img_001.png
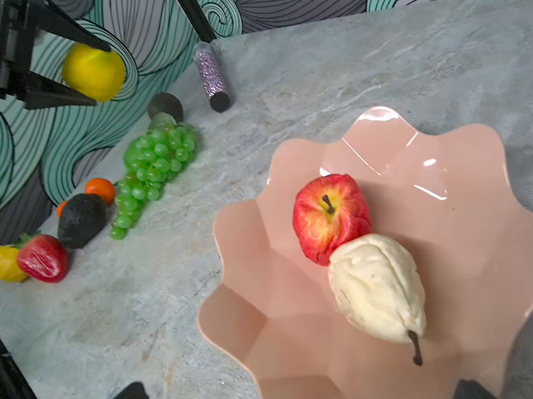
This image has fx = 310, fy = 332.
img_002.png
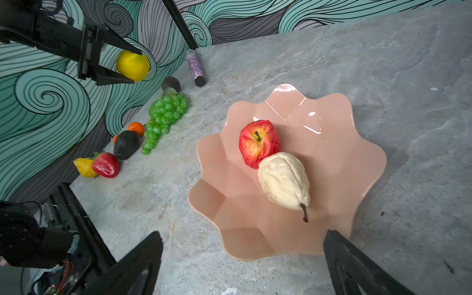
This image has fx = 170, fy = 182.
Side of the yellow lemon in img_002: left.
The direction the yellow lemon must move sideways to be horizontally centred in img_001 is right.
